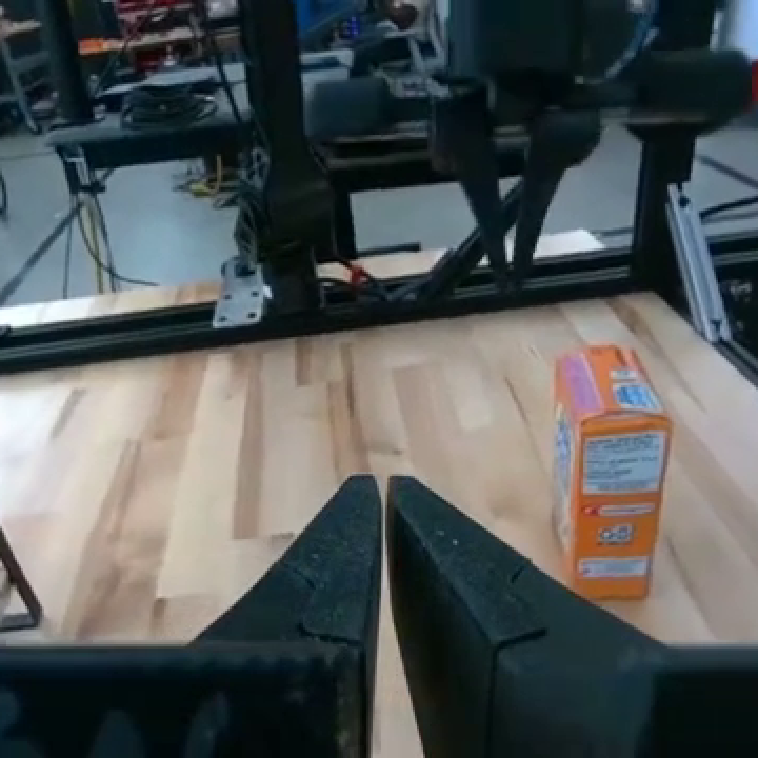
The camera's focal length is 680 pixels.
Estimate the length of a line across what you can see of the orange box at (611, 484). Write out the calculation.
Real size ≈ 13.9 cm
Edges: (609, 599), (615, 346)
Size in pixels = sqrt((615 - 609)^2 + (599 - 346)^2) = 253 px
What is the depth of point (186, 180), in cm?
423.1
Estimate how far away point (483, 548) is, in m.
0.08
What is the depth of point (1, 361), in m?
0.70
